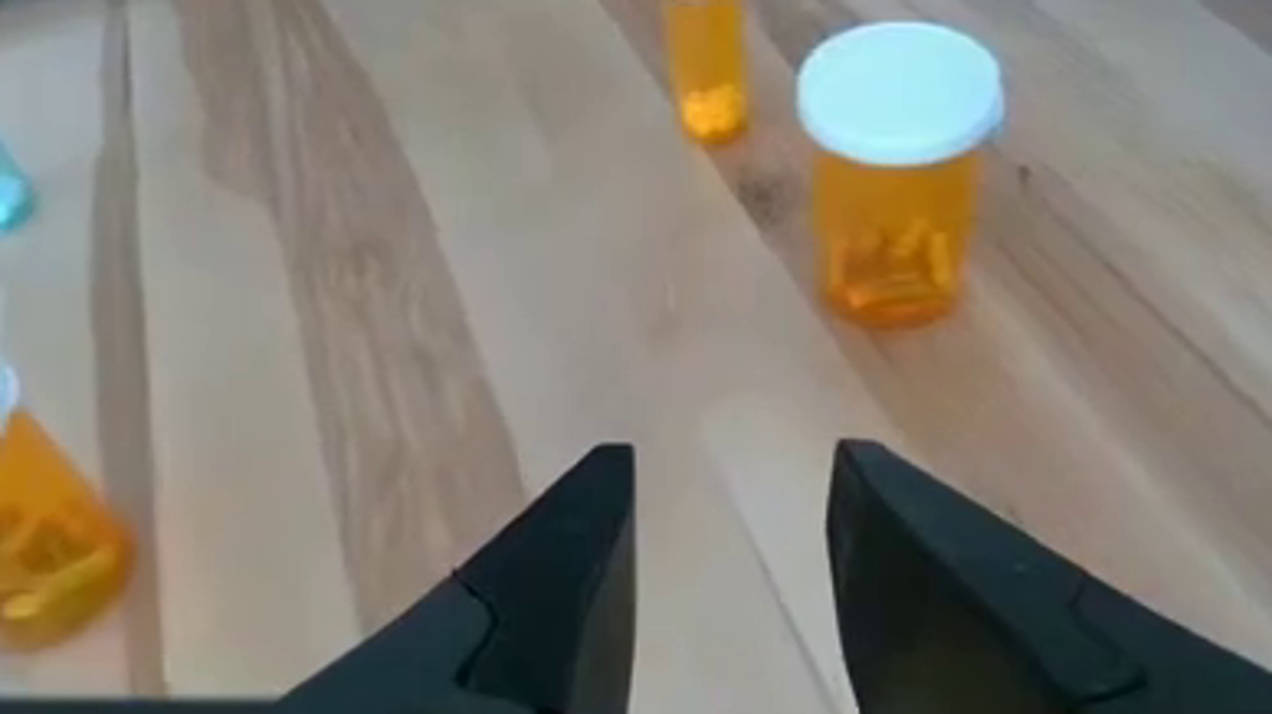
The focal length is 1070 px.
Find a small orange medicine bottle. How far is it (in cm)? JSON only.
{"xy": [896, 83], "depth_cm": 24.1}
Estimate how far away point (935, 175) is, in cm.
23.6
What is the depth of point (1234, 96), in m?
0.32
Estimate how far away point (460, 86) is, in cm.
37.9
